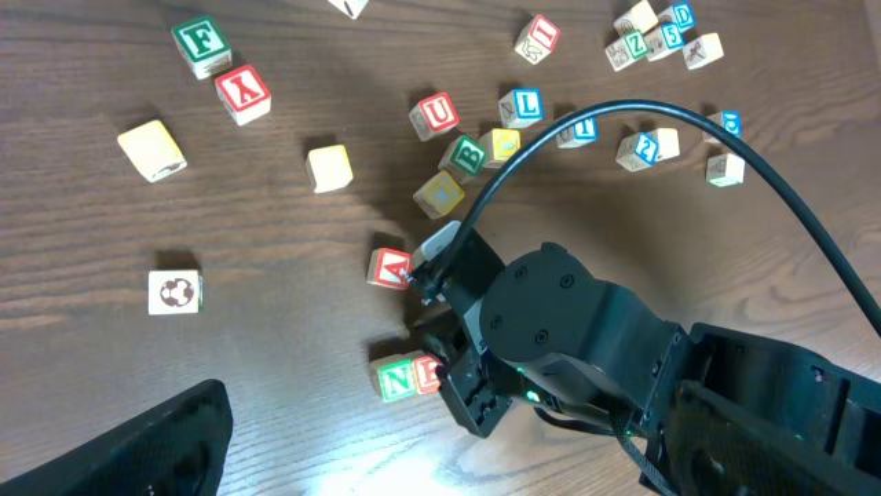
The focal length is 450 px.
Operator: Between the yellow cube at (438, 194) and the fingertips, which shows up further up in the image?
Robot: The yellow cube at (438, 194)
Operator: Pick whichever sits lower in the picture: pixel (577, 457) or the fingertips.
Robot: Pixel (577, 457)
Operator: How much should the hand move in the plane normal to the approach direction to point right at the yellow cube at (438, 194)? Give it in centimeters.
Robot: Left 0.5 cm and down 6.0 cm
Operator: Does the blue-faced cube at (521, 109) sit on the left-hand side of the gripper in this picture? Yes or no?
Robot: No
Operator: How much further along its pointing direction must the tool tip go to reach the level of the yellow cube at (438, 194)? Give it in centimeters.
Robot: Roughly 30.6 cm
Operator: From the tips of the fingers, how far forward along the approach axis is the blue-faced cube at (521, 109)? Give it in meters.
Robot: Roughly 0.381 m
